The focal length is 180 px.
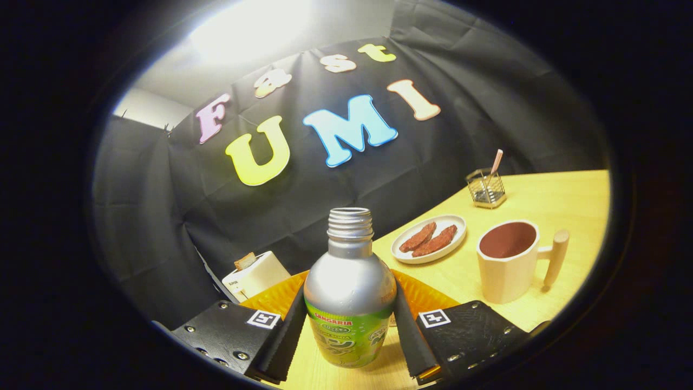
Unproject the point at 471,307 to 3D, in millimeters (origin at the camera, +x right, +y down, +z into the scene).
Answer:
(65, 66, 62)

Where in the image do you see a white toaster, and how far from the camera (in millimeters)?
(257, 275), 352 millimeters

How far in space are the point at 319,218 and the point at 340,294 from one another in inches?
24.08

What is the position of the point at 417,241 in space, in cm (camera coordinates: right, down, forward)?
(16.5, 11.3, 41.4)

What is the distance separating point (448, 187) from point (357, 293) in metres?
0.78

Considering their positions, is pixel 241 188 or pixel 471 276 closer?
pixel 471 276

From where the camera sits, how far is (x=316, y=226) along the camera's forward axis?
0.69 meters

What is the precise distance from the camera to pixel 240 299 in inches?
12.31

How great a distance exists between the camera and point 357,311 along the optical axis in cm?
8.6

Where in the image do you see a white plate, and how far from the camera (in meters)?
[452,222], 0.437 meters

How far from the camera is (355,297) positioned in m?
0.09

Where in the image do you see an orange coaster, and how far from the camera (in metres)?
(427, 298), 0.089 metres

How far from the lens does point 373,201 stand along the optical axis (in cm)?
70.0

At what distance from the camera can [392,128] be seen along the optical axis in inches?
27.95

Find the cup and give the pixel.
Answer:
[509, 262]

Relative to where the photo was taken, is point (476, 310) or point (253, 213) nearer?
point (476, 310)

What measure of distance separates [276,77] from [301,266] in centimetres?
115.4

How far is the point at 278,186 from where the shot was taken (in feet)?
2.24

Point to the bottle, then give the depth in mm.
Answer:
(349,292), 90 mm

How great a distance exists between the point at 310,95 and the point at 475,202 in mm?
871

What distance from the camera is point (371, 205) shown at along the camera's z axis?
699 millimetres

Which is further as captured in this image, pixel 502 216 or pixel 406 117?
pixel 406 117

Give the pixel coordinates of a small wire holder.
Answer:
[486, 188]
